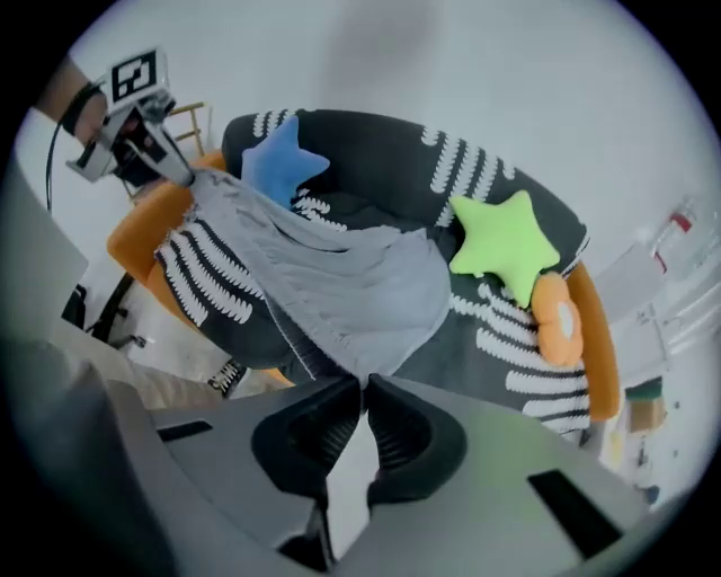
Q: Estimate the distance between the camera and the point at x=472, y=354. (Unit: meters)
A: 0.335
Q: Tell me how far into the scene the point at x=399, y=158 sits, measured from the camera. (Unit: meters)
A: 0.452
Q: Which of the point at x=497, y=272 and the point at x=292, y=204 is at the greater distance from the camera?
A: point at x=292, y=204
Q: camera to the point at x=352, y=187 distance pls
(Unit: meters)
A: 0.554
